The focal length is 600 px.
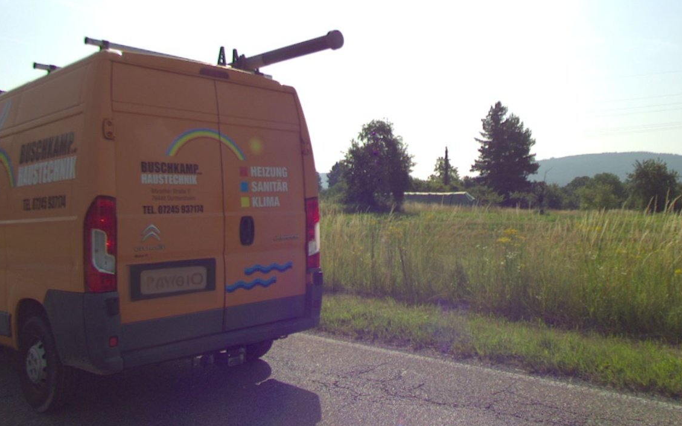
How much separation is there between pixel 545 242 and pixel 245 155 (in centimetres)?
572

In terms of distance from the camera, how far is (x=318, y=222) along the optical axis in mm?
3796

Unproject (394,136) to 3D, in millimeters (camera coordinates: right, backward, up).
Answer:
(401, -4468, 554)

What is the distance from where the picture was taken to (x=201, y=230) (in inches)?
129

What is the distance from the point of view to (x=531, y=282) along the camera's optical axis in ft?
24.9

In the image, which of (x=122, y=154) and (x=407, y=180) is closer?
(x=122, y=154)

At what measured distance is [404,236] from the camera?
4.46 meters

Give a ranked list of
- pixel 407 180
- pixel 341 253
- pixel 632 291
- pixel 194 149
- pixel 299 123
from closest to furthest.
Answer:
pixel 194 149 < pixel 299 123 < pixel 341 253 < pixel 407 180 < pixel 632 291

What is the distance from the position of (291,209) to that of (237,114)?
2.08 feet

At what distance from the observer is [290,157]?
3.65 m

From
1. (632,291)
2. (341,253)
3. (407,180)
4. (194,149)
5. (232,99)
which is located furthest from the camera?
(632,291)

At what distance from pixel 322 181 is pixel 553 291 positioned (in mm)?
4658

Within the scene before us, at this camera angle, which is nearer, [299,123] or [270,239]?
[270,239]

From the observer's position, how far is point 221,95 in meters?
3.33

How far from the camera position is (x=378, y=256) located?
4246 millimetres

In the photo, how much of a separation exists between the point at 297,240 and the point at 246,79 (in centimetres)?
97

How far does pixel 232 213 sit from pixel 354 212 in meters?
1.01

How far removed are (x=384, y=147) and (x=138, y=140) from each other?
1.73 meters

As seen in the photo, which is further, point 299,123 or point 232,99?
point 299,123

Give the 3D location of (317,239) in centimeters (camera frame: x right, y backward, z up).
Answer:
(-15, -378, -16)

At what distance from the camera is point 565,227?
8168 millimetres

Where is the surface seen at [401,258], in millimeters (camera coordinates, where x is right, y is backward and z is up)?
(448, -4433, -327)

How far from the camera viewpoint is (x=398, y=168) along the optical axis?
447cm
